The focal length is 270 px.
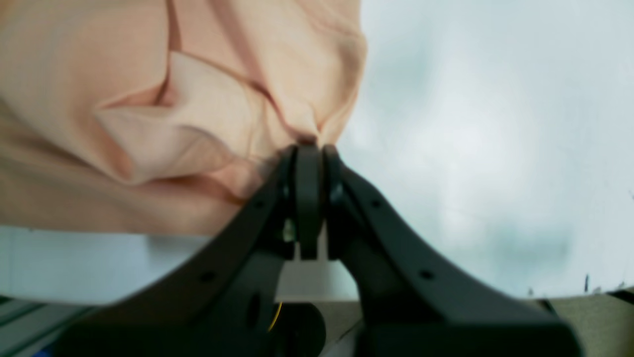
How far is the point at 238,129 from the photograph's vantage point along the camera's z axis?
0.364ft

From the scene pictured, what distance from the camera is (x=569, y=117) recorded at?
5.82 inches

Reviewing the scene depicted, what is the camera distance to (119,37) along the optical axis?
0.11 metres

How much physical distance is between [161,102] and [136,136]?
1.9cm

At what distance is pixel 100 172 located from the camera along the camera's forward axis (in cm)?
11.3

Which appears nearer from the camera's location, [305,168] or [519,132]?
[305,168]

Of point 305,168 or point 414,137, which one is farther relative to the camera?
point 414,137

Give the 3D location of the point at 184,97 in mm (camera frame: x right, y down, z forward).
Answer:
(-54, -33, 110)

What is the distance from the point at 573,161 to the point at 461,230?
8.0 centimetres

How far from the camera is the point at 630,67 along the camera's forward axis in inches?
5.79

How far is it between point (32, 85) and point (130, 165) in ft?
0.15

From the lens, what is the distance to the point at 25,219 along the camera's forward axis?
0.385 ft

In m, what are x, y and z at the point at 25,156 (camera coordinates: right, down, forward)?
(-0.120, -0.009, 0.110)

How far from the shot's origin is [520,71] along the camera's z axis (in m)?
0.15

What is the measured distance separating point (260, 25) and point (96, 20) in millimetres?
67

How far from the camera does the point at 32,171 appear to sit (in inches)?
4.36

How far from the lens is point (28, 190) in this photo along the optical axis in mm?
114

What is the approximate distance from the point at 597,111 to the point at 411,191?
11.8 cm

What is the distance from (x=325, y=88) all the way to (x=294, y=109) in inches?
0.70

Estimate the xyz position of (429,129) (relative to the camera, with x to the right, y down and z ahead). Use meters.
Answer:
(0.059, -0.026, 0.144)
